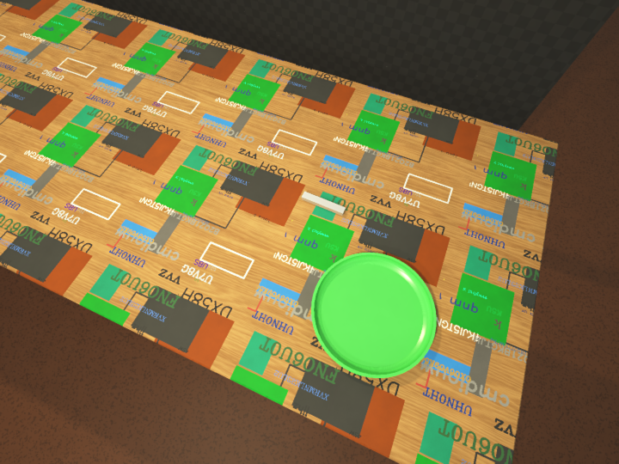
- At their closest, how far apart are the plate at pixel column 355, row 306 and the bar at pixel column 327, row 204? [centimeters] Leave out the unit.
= 7.0
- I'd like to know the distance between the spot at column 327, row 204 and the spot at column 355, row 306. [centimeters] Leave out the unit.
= 15.8
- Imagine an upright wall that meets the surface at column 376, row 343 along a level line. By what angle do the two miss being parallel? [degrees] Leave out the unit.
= 90
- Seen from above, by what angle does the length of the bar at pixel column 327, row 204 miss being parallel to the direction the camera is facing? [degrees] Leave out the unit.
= 65
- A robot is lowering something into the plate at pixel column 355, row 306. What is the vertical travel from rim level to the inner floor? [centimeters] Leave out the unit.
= 1.2
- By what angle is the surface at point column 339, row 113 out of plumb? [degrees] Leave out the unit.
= 90
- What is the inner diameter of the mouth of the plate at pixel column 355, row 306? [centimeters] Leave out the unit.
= 15.4
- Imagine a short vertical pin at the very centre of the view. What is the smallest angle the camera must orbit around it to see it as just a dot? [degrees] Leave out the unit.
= 25
